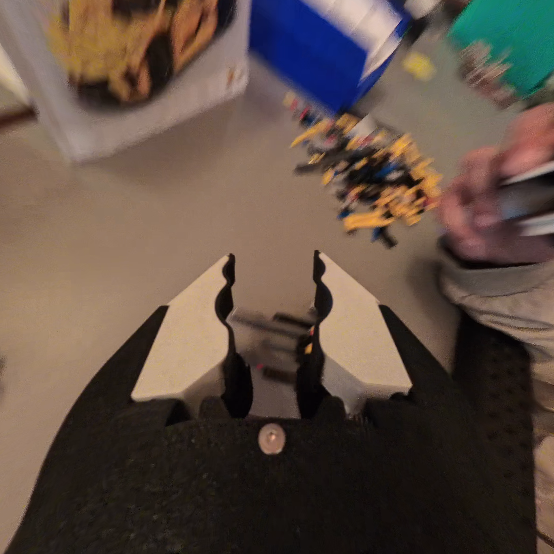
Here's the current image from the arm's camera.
The z-distance from the camera to the surface at x=505, y=186 is 16.6 centimetres.
By my estimate, the surface at x=410, y=354 is 7.3 centimetres from the camera.
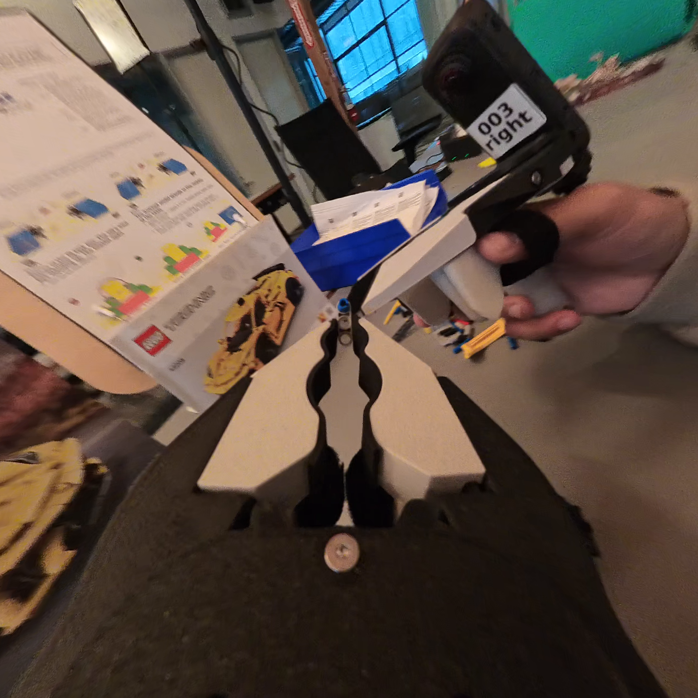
The z-distance from the camera to the surface at x=197, y=124 is 375.9 centimetres.
By my estimate, the surface at x=113, y=174 is 38.2 centimetres from the camera.
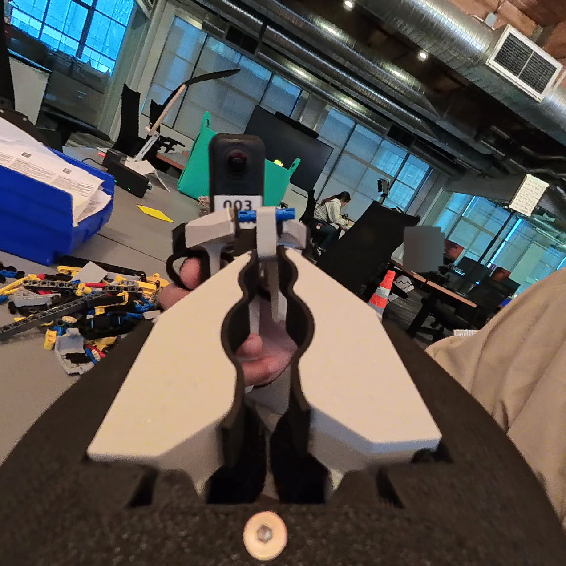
The z-distance from the camera to the surface at x=560, y=166 is 492.1 centimetres.
By my estimate, the surface at x=317, y=467 is 30.0 centimetres from the camera.
